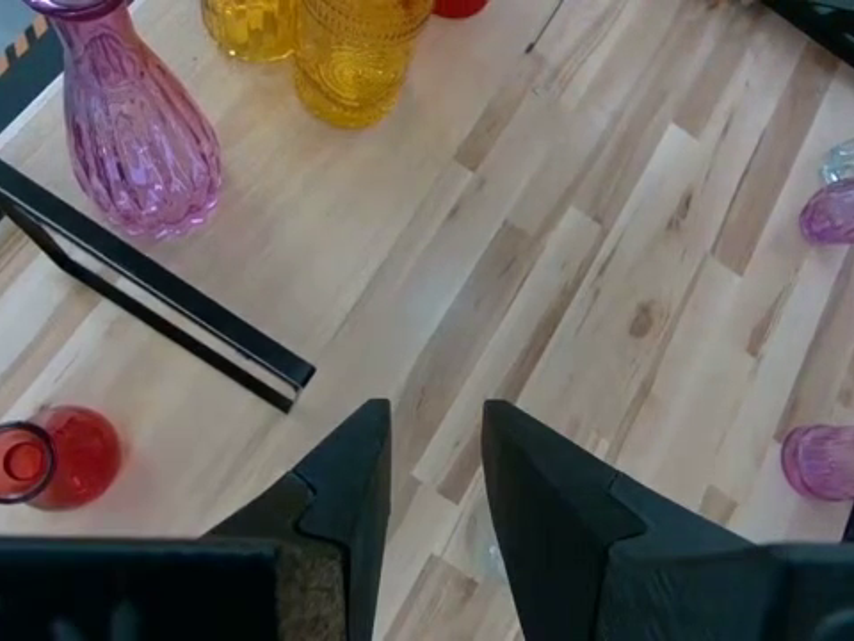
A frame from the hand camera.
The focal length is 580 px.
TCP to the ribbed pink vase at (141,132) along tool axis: 150 millimetres
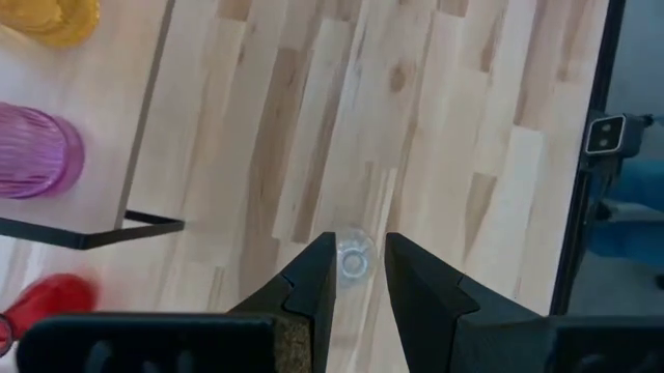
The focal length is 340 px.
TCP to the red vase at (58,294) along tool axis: 189 millimetres
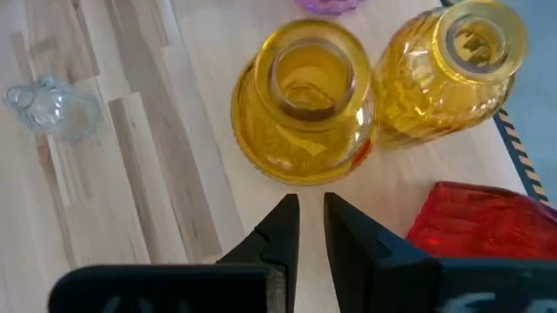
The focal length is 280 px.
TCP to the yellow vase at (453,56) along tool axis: 31 millimetres
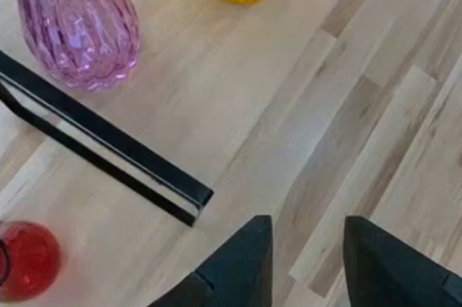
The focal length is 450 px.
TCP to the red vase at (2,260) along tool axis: 171 millimetres
